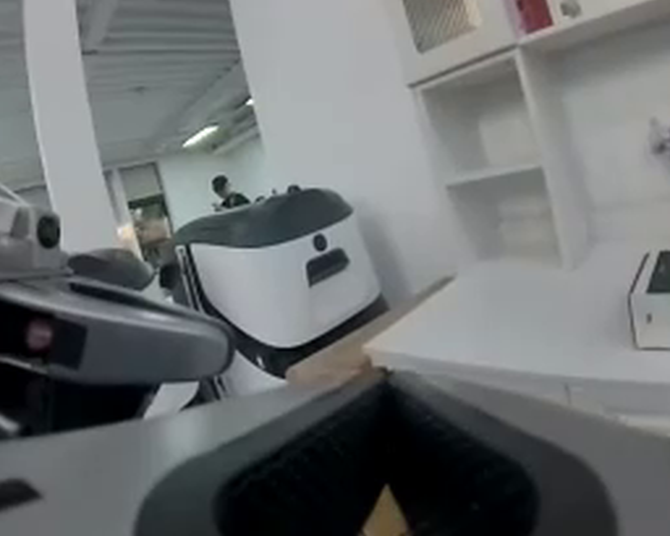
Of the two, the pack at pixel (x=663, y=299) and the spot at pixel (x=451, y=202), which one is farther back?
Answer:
spot at pixel (x=451, y=202)
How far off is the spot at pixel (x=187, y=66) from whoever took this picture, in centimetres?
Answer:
337.1
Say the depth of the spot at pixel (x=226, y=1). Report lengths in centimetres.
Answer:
237.4
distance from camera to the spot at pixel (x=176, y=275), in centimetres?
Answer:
127.3
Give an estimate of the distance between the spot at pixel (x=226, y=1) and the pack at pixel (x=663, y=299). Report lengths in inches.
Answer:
117.7
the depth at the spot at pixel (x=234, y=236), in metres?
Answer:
1.121
